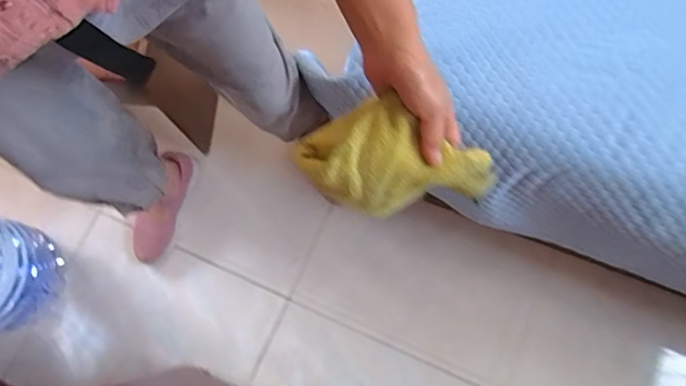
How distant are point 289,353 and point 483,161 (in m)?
0.765

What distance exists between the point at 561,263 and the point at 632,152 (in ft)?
1.964

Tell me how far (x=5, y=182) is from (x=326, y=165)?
1.267 meters

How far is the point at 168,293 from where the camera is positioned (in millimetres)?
1186

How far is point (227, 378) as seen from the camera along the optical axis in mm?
1104

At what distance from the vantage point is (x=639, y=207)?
70.4cm

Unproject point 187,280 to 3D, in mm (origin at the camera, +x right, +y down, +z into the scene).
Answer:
(-374, 210, 1191)

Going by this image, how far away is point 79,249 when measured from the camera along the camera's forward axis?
1222 mm

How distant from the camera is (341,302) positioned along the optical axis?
3.799 ft

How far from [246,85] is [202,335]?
678mm

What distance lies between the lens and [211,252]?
1201 millimetres

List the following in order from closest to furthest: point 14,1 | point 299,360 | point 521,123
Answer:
point 14,1
point 521,123
point 299,360

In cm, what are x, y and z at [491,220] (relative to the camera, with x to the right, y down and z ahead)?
(26.5, 4.9, 88.2)

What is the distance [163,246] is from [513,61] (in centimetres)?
87.3

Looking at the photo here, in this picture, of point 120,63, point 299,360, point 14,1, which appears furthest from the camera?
point 299,360

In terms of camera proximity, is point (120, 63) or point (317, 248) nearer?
point (120, 63)

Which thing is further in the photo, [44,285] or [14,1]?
[44,285]

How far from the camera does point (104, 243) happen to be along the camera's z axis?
1.221 m

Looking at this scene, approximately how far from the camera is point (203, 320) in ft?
3.804

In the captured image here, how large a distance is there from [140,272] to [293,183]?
429 millimetres

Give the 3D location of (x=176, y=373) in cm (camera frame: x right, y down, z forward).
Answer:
(-37.4, 40.4, 111.1)

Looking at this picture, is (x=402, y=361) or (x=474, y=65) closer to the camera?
(x=474, y=65)

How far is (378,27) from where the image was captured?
43.8 centimetres
